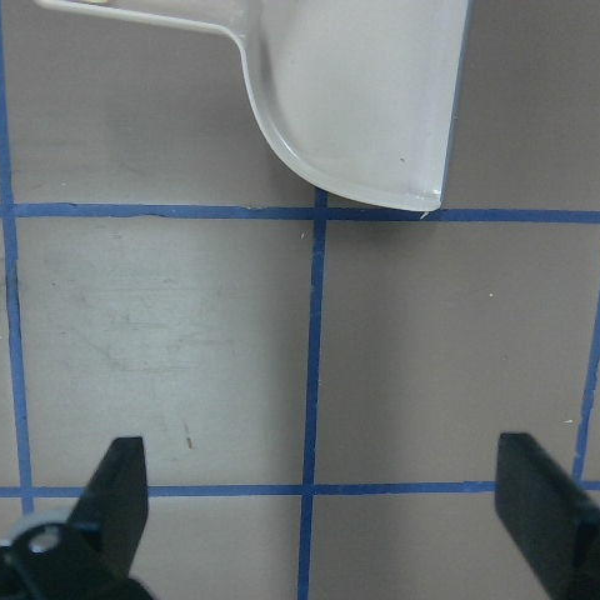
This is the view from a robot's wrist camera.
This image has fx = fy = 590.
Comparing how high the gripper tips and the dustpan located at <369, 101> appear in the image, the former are lower.
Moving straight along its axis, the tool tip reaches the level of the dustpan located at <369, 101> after 31 cm.
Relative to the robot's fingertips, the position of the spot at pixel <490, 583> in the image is lower.
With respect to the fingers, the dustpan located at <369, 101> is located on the right.
